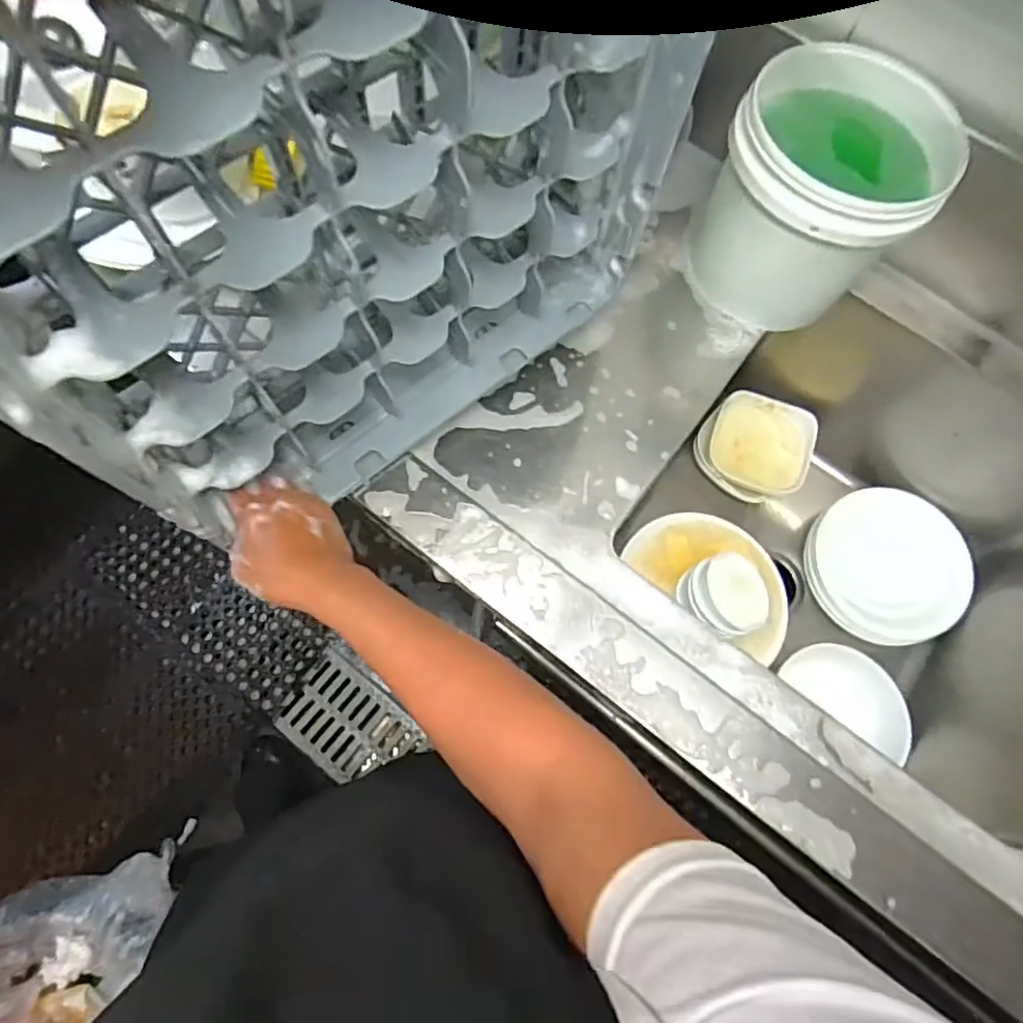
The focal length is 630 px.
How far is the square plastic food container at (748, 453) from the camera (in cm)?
99.1
